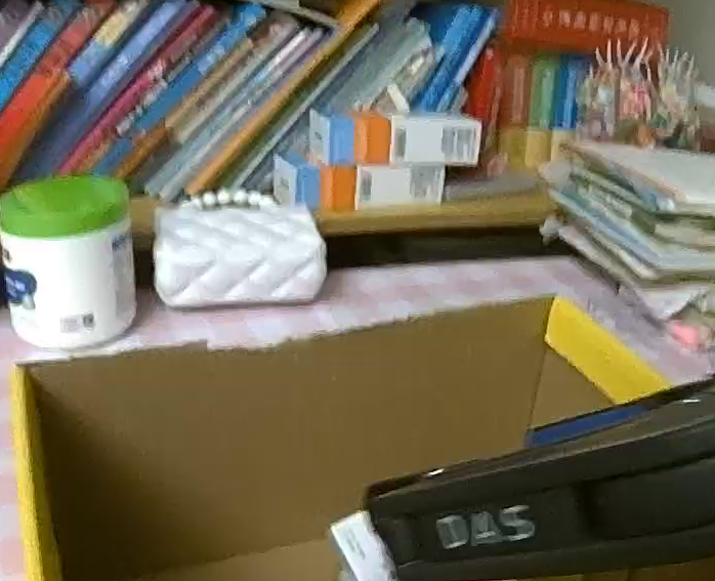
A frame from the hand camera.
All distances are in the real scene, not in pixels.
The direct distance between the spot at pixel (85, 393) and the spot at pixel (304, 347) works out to 9 centimetres.
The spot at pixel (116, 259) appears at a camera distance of 49 centimetres.
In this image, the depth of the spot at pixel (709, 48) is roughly 78 centimetres.
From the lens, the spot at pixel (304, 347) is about 30 centimetres away.
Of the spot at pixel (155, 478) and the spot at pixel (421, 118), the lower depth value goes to the spot at pixel (155, 478).
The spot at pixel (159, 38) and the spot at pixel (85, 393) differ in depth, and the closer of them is the spot at pixel (85, 393).
